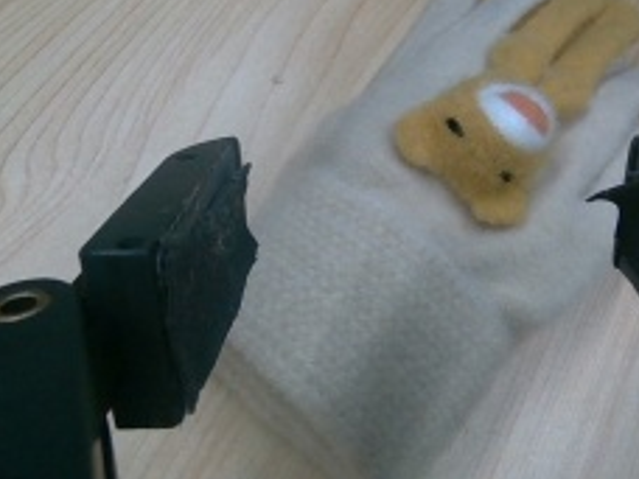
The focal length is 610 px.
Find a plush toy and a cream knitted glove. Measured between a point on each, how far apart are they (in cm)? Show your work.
Plush toy: pixel (477, 135), depth ≈ 15.5 cm
Cream knitted glove: pixel (399, 295), depth ≈ 14.8 cm
Offset in the image plane ≈ 4.4 cm
Depth offset = 15.5 - 14.8 = 0.7 cm
Distance = √(offset in the image plane² + depth offset²) = √(4.4² + 0.7²) = 4.5 cm
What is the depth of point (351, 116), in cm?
17.7
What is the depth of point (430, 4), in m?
0.249
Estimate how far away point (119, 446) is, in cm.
15.8
